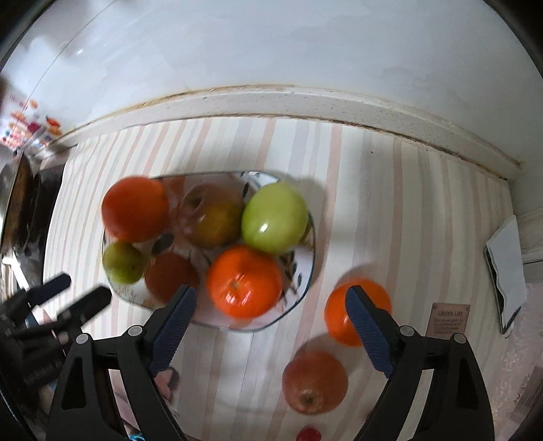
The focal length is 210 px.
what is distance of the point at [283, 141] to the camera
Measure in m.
0.244 m, roughly.

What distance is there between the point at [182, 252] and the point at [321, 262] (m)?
About 0.155 m.

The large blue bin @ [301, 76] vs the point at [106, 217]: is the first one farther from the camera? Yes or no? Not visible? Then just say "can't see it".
can't see it

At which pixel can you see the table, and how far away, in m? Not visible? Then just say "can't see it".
[407, 210], 0.204 m

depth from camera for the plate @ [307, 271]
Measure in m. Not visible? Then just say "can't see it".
Estimated at 0.183 m.

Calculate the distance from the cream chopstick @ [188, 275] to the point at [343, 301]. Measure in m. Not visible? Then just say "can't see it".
can't see it

